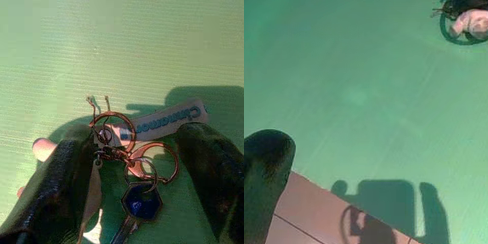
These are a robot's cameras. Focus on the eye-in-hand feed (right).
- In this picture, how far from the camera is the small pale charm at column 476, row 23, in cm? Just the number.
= 32.8
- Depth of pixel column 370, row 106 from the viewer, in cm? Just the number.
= 33.2
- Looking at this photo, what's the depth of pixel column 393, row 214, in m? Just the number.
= 0.287
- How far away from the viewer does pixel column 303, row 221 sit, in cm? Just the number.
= 83.8
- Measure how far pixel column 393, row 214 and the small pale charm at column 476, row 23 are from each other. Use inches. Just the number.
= 7.6
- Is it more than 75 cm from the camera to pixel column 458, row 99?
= No.
